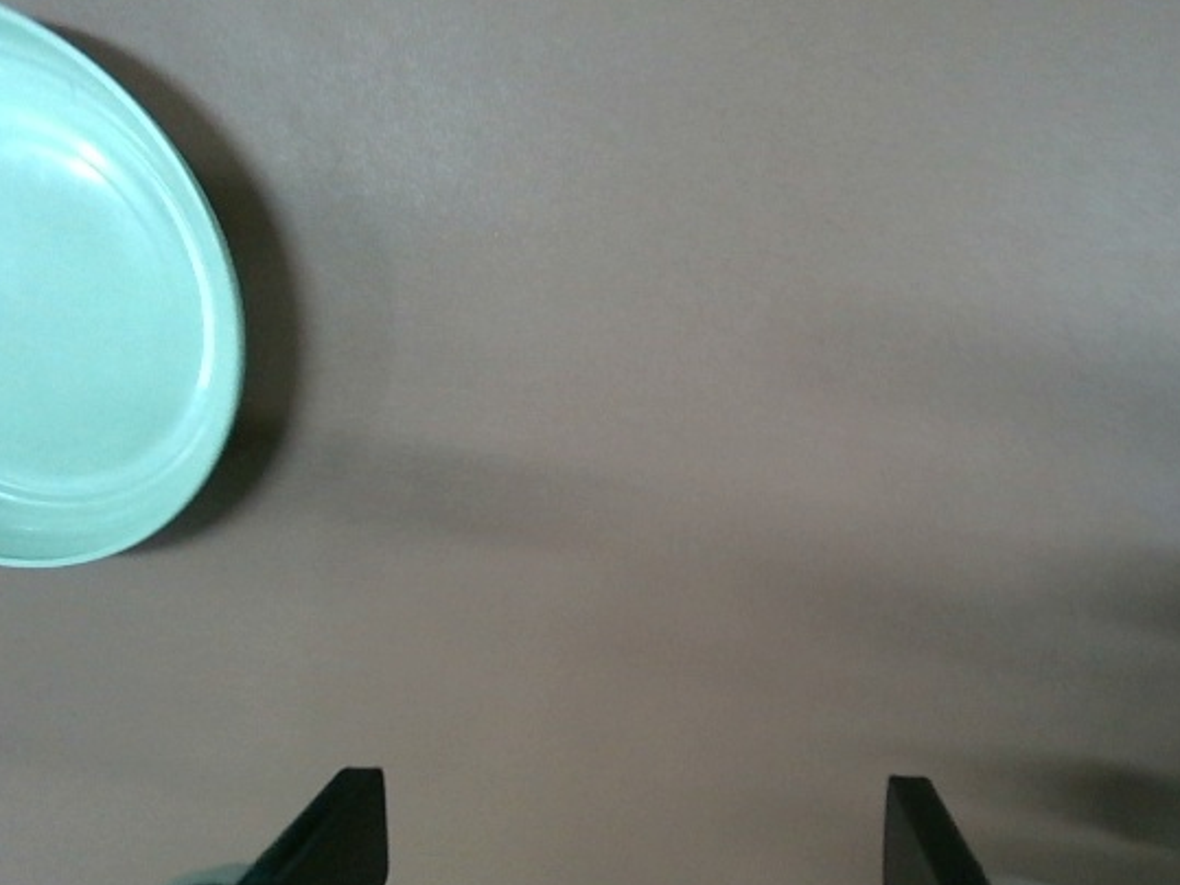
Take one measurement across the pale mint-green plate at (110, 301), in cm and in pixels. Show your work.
True size ≈ 16.6 cm
Opposite edges: (112, 82), (112, 553)
Size in pixels = 553 - 82 = 471 px
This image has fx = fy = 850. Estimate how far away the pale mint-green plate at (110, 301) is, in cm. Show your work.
Distance from the camera = focal length * true size / size in pixels = 850 * 16.6 / 471 = 30.0 cm
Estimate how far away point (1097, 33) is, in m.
0.270
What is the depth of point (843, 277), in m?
0.298
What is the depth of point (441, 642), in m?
0.351
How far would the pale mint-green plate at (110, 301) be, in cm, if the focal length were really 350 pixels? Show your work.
Distance from the camera = focal length * true size / size in pixels = 350 * 16.6 / 471 = 12.3 cm
